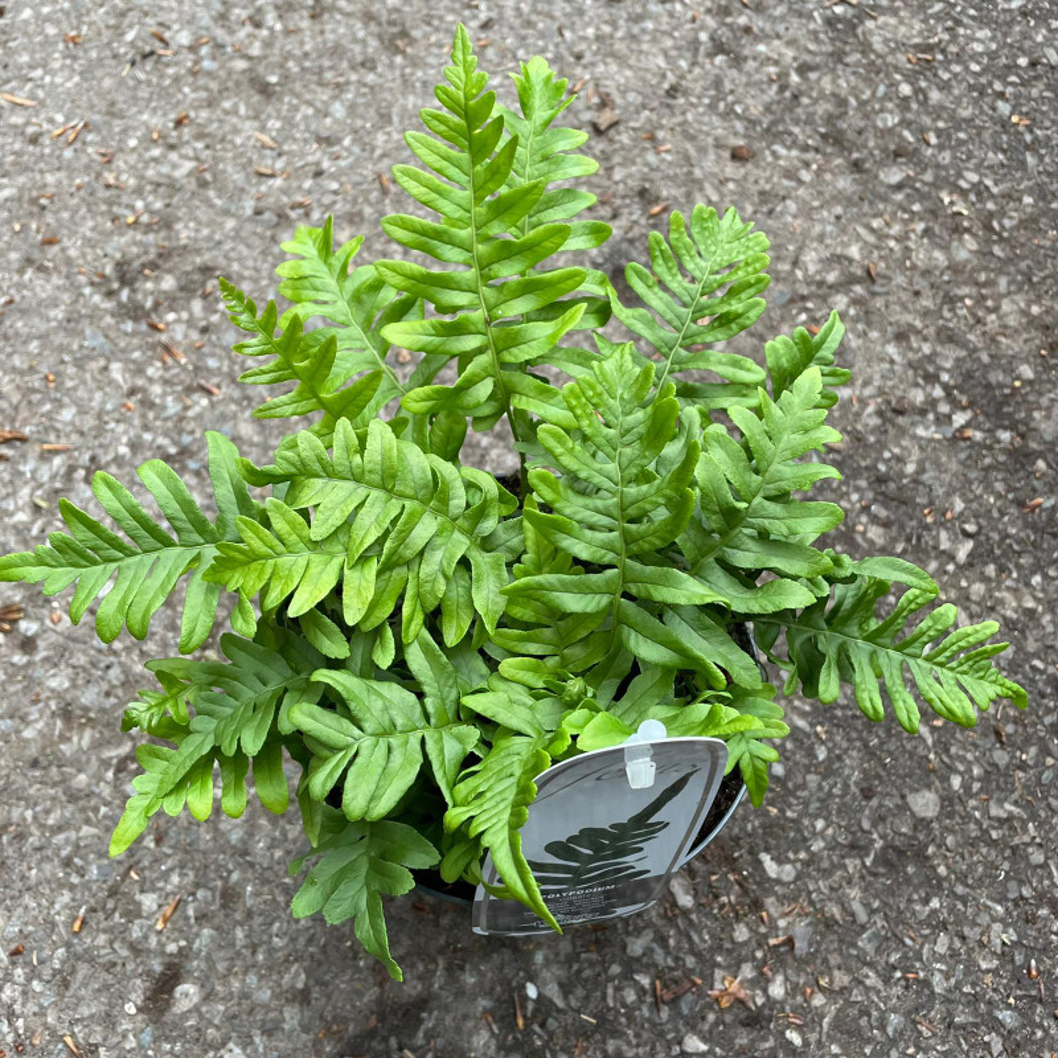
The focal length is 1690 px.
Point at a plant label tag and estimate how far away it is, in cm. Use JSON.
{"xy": [609, 831], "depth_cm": 69.1}
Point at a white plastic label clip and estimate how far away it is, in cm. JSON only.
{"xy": [642, 754], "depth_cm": 63.7}
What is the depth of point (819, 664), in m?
0.746
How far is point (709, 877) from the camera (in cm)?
91.5
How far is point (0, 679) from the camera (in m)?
0.952
